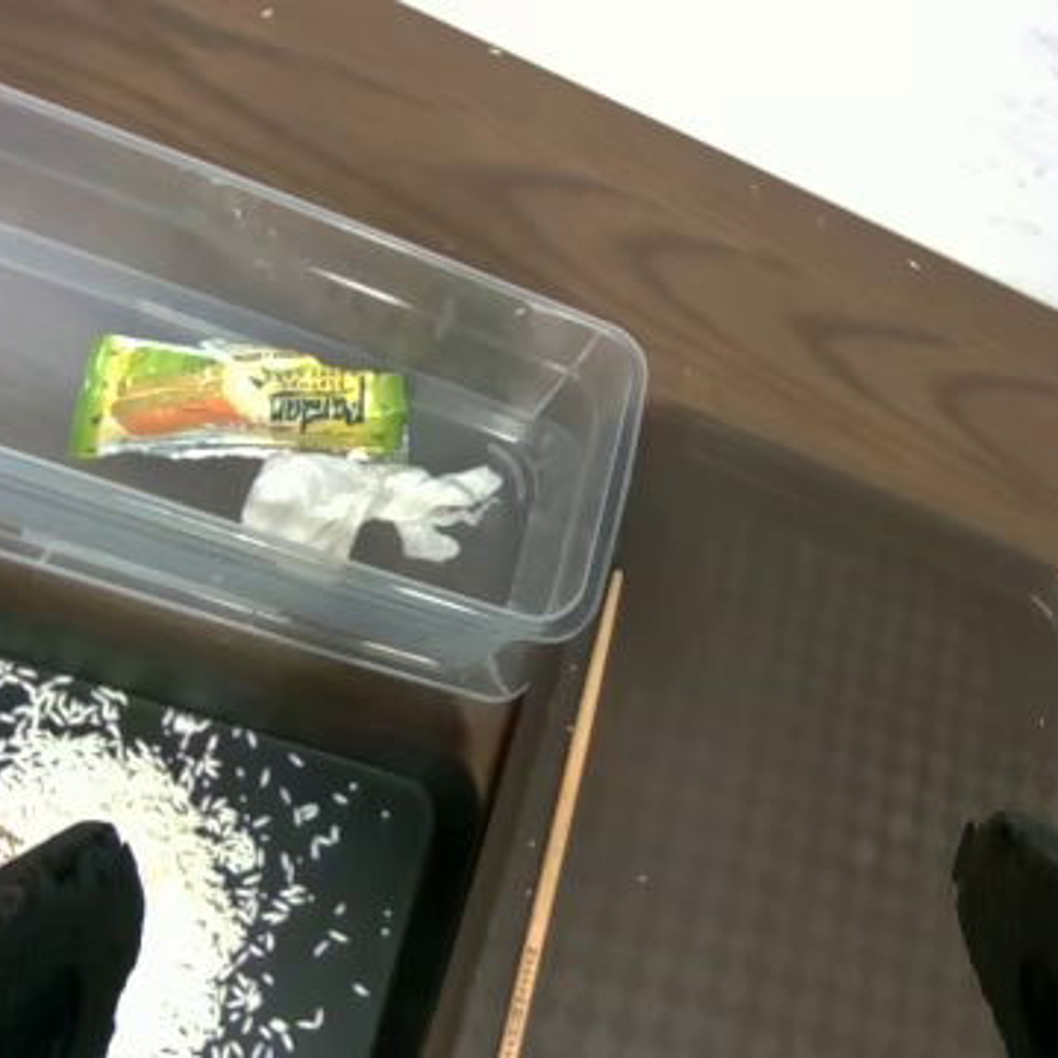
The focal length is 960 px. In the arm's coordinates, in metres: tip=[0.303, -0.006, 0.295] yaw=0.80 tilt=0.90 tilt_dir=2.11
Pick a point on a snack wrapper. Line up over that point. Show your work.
Snack wrapper: at (224, 398)
Where the gripper would land: (287, 912)
Error right in the picture ~ -0.049 m
Error up in the picture ~ 0.204 m
Picture right, in the arm's axes = (cos(yaw), sin(yaw)) = (cos(0.80), sin(0.80)) = (0.697, 0.717)
Picture up, in the arm's axes = (-sin(yaw), cos(yaw)) = (-0.717, 0.697)
Move = error right * picture right + error up * picture up = -0.049 * (0.697, 0.717) + 0.204 * (-0.717, 0.697) = (-0.180, 0.107) m
Goal = tip + move = (0.303, -0.006) + (-0.180, 0.107) = (0.123, 0.101) m
Distance to move = sqrt((-0.180)**2 + 0.107**2) = 0.209 m
Already lined up (within 0.02 m)? 0.209 >= 0.02, so no
